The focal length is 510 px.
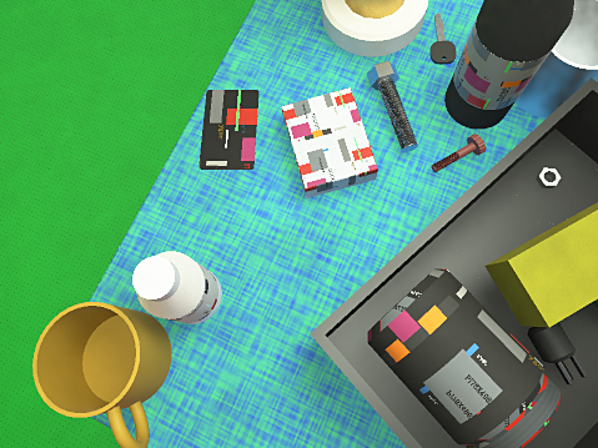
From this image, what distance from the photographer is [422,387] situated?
1.191 ft

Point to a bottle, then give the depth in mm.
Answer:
(176, 288), 363 mm

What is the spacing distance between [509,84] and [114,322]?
1.274 ft

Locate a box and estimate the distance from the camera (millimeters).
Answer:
[330, 142], 455 millimeters

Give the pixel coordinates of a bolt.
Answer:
(472, 146)

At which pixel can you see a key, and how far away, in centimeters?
(442, 45), 49.9 centimeters

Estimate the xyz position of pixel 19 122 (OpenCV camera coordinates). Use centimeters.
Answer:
(-73.5, -26.6, 131.0)

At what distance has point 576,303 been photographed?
1.175 feet

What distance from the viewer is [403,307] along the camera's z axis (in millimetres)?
361

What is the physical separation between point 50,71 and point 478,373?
1373 mm

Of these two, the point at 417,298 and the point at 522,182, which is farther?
the point at 522,182

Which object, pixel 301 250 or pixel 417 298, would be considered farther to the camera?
pixel 301 250

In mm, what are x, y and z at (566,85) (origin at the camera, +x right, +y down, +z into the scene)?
(222, -115, 422)

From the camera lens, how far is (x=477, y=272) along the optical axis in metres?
0.44

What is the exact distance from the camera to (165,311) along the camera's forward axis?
0.37 metres

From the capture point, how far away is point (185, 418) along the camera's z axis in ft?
1.42

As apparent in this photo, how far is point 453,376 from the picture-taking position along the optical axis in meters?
0.35

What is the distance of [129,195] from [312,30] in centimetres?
84.8

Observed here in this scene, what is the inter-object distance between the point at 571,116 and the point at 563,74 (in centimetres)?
4.8

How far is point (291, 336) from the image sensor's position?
44.3 centimetres
